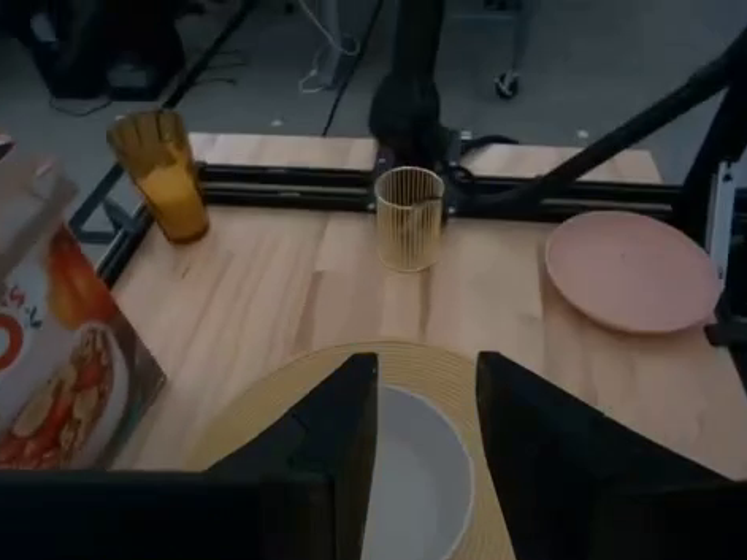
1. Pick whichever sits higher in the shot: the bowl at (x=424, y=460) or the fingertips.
The fingertips.
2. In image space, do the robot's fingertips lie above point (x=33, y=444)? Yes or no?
Yes.
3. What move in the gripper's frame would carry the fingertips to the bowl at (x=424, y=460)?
2.0cm right, 24.5cm down, 28.4cm forward.
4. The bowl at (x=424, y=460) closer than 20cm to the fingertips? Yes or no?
No.
